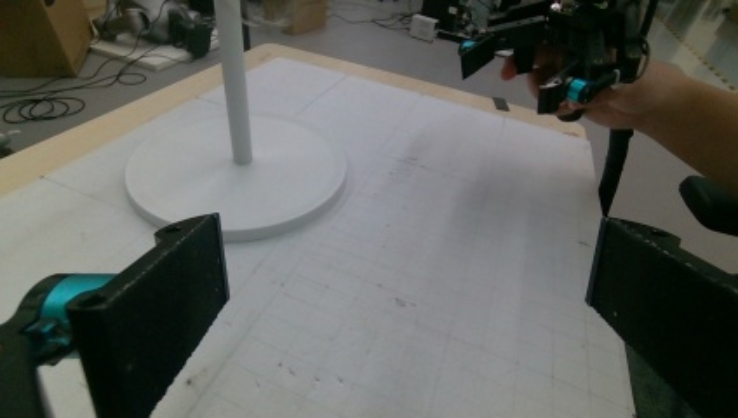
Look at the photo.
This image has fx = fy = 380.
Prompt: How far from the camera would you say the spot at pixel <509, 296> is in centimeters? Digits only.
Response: 29.8

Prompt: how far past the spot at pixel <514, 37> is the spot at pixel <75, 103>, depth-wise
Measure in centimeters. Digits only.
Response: 132.5

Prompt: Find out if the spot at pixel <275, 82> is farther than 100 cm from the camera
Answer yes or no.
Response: No.

